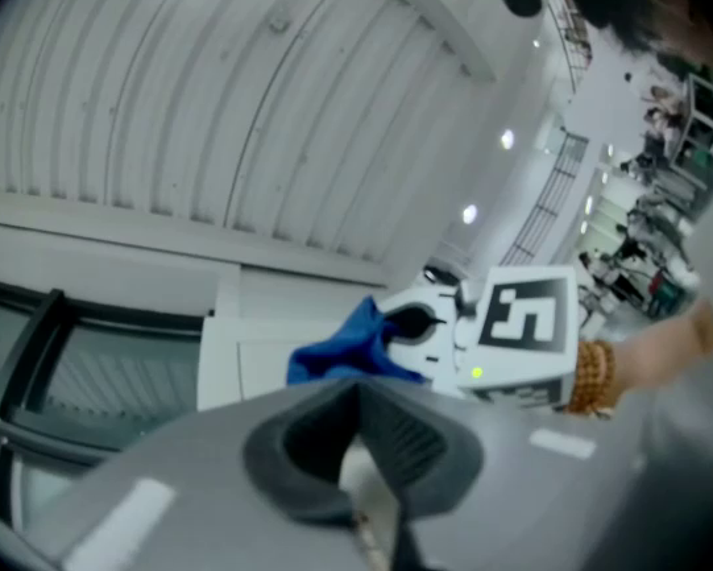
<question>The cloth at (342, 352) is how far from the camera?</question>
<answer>around 15.6 centimeters</answer>
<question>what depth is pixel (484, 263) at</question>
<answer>around 634.5 centimeters</answer>
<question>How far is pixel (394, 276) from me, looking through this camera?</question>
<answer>around 164.9 centimeters</answer>
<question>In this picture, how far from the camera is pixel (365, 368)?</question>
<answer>around 16.5 centimeters</answer>
